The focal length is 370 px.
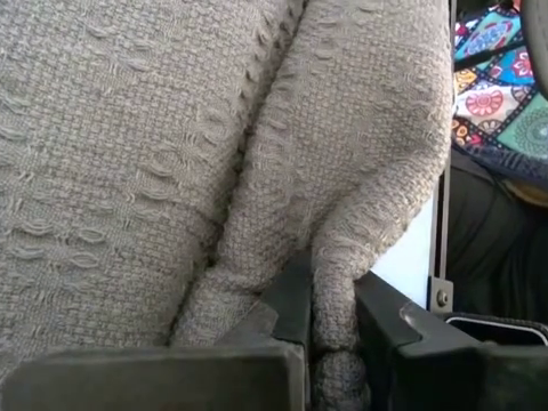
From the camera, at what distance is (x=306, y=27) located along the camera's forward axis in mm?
122

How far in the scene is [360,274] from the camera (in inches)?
3.49

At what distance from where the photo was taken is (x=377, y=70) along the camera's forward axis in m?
0.110

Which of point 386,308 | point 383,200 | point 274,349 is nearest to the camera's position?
point 274,349

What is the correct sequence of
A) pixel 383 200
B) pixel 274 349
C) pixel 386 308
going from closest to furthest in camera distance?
pixel 274 349 < pixel 386 308 < pixel 383 200

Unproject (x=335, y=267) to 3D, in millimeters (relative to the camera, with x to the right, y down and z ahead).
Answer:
(15, 15, 89)

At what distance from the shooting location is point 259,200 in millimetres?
112

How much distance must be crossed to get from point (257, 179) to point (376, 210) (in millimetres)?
37

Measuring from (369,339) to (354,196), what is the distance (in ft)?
0.147

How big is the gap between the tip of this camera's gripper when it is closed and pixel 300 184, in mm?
27

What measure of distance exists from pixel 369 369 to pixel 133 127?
0.089 meters

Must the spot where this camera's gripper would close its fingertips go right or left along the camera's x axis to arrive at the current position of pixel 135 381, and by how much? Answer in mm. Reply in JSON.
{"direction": "left", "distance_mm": 28}

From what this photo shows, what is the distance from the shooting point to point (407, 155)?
0.106 meters

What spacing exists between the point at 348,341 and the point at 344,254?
0.022 metres

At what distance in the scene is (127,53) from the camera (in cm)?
10.8

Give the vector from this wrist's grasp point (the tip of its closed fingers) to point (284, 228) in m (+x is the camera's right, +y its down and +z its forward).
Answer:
(-0.011, -0.013, 0.002)

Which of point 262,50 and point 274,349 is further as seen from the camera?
point 262,50

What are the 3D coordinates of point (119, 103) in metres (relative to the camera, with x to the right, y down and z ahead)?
(-0.044, -0.029, 0.107)

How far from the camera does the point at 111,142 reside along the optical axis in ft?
0.349

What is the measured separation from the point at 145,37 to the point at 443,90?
0.089 metres

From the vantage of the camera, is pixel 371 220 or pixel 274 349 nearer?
pixel 274 349

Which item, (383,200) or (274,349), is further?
(383,200)

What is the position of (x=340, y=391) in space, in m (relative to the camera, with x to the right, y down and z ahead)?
(0.014, 0.038, 0.074)

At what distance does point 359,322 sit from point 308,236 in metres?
0.039

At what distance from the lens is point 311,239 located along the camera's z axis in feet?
0.360

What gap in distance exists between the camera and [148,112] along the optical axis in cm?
10.9
